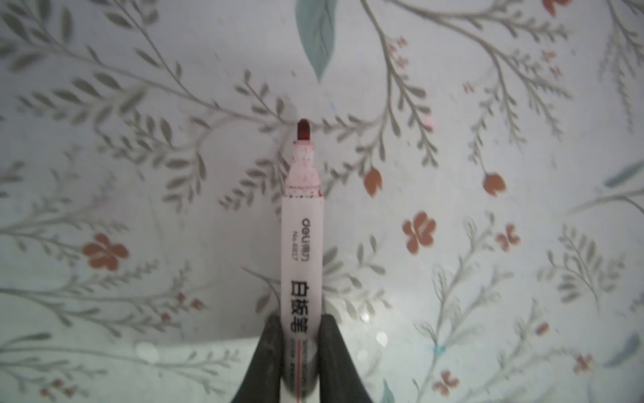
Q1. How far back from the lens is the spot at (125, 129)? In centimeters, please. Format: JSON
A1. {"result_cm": 7.9}

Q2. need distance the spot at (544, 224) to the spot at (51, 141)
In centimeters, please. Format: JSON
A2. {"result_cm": 20.6}

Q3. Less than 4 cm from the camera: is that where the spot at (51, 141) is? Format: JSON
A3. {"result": false}

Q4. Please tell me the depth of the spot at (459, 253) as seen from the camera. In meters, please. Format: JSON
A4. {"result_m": 0.104}

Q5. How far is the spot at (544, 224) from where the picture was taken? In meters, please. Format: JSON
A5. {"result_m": 0.107}

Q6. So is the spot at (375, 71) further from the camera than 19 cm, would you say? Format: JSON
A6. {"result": false}

